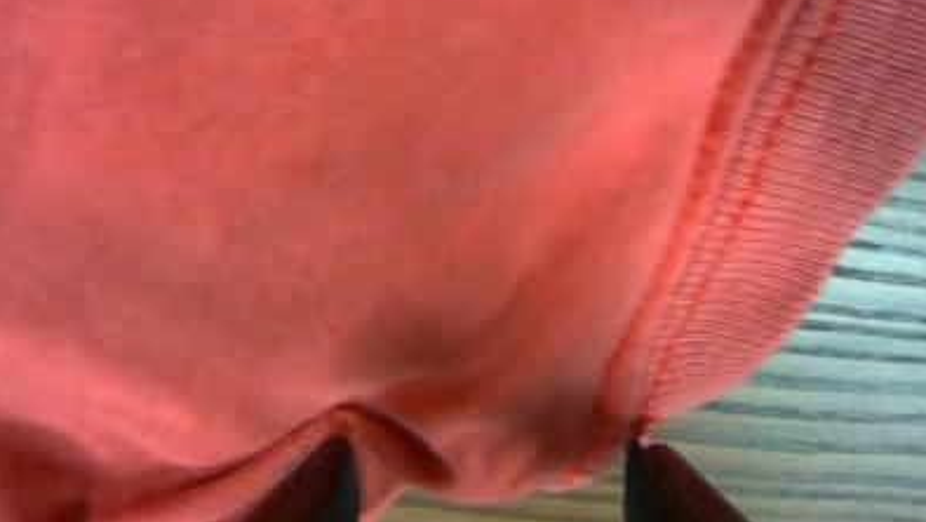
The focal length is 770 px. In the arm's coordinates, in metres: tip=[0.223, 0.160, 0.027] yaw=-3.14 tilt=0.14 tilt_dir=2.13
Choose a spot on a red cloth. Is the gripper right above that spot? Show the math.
Red cloth: pixel (353, 81)
Spot straight below the gripper: (494, 293)
Error right in the picture ≈ -0.020 m
Error up in the picture ≈ 0.037 m
Picture right, in the arm's axes = (cos(yaw), sin(yaw)) = (cos(-3.14), sin(-3.14)) = (-1.000, -0.002)
Picture up, in the arm's axes = (-sin(yaw), cos(yaw)) = (0.002, -1.000)
Move = error right × picture right + error up × picture up = -0.020 × (-1.000, -0.002) + 0.037 × (0.002, -1.000) = (0.020, -0.037) m
Target = tip + move = (0.223, 0.160) + (0.020, -0.037) = (0.243, 0.123) m
Length of the move = √(0.020² + (-0.037)²) = 0.042 m
Lined up (within 0.02 m)? 0.042 ≥ 0.02, so no
